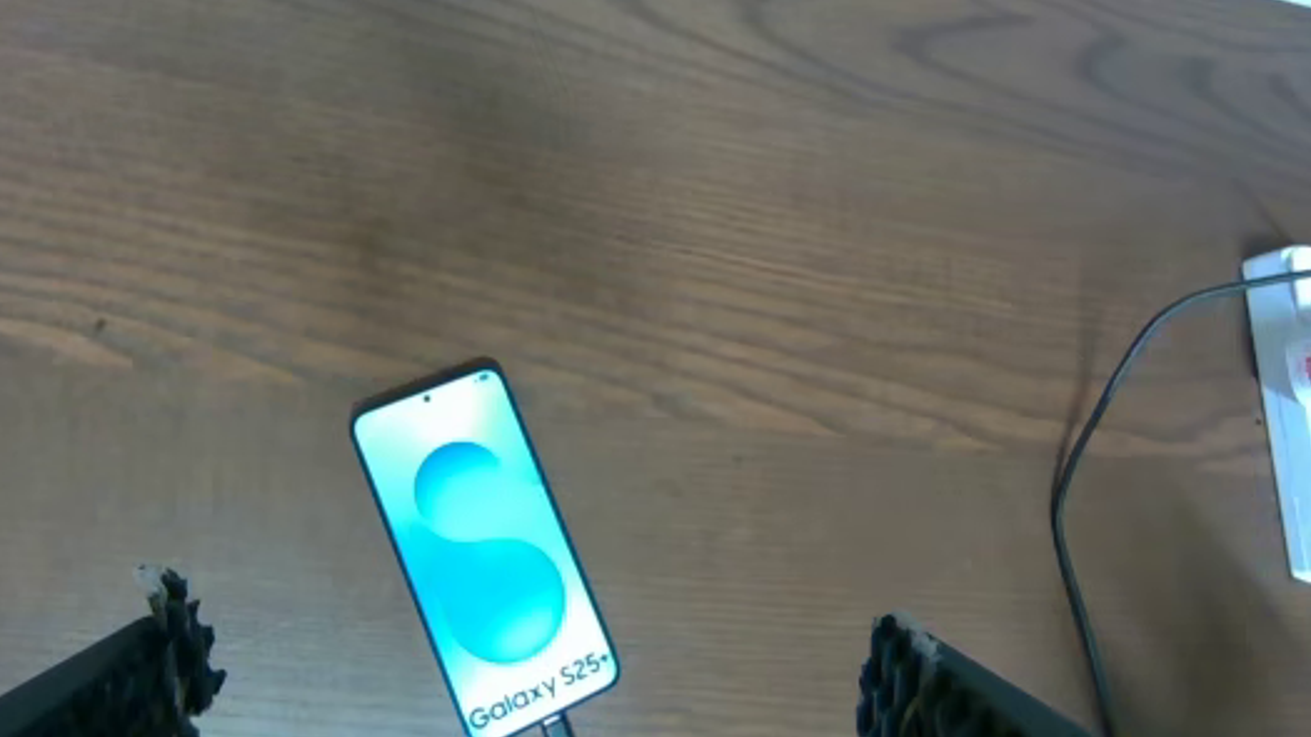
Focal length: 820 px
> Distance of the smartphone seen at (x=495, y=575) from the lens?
37 cm from the camera.
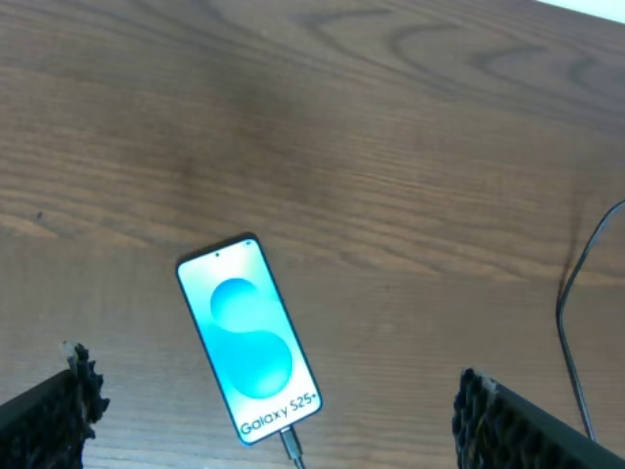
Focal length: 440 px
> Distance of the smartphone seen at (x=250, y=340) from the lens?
37 cm from the camera.
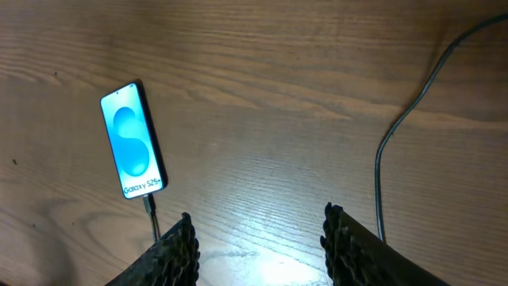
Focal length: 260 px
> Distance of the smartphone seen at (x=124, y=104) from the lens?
37 cm from the camera.
